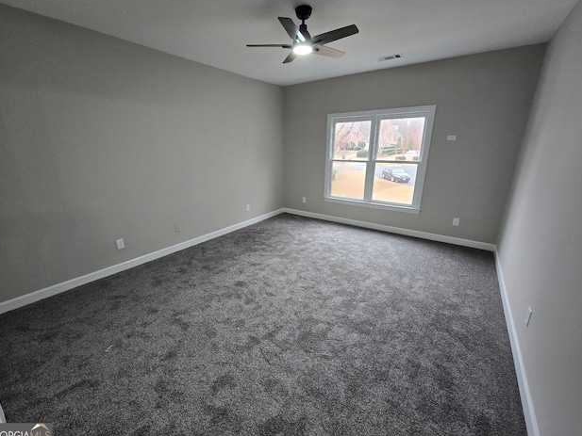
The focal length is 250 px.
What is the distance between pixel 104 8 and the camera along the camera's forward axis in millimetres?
2052

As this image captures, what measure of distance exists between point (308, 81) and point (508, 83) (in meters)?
2.92

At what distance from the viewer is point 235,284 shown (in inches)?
109

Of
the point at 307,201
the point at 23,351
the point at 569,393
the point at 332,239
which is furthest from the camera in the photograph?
the point at 307,201

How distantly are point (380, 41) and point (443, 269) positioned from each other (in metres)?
2.78

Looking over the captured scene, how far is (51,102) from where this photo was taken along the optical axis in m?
2.29

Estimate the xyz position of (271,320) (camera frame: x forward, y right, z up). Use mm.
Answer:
(2189, -177, -909)

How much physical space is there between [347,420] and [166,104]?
3.69 meters

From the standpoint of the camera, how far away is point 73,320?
217 cm

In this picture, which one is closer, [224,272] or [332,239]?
[224,272]

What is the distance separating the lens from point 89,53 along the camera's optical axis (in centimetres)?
247

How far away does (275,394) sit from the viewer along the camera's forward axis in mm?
1535

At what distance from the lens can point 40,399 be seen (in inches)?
58.0

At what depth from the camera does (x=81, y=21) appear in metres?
2.28

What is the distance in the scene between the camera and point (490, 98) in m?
3.25

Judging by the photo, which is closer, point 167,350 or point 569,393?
point 569,393

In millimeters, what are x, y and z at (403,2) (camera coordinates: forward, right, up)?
(2032, 904, 1744)

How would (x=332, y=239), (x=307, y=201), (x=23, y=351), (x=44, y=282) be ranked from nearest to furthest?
(x=23, y=351)
(x=44, y=282)
(x=332, y=239)
(x=307, y=201)

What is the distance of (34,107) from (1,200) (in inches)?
34.3

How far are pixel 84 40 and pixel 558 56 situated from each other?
443 cm

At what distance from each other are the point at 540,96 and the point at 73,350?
4.95 meters

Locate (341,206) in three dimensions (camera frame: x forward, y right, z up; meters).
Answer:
(4.90, 1.00, 0.22)
